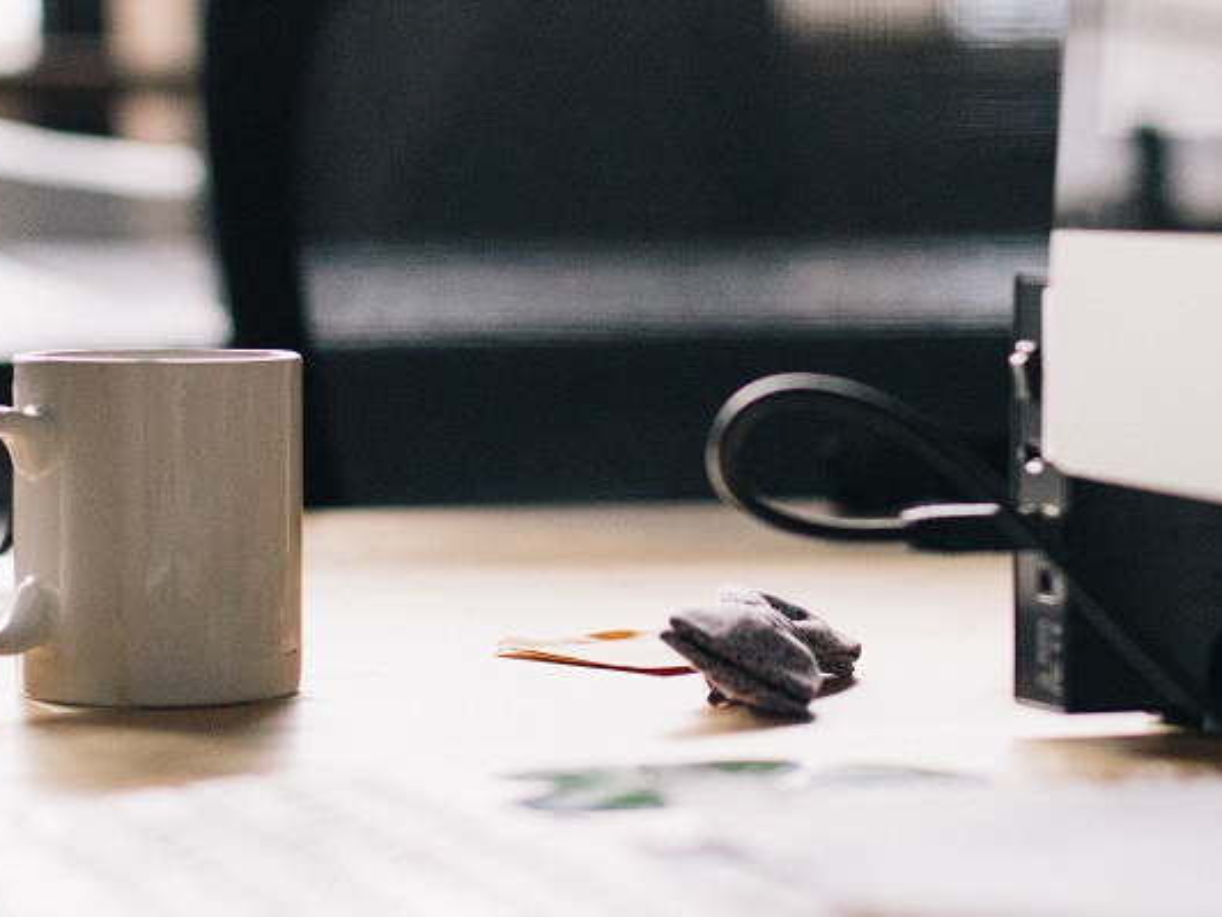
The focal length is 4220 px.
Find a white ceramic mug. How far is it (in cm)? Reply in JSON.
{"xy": [136, 525], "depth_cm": 120.6}
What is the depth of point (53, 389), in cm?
120.2
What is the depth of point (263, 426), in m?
1.221
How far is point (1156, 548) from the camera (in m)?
1.177
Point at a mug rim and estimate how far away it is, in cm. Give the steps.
Location: (155, 357)
Endpoints: (14, 357), (295, 357)
Span in the image = 295 - 14 = 281 px
True span ~ 8.2 cm
Distance from the camera = focal length * true span / span in the image = 4220 * 8.2 / 281 = 123.1 cm
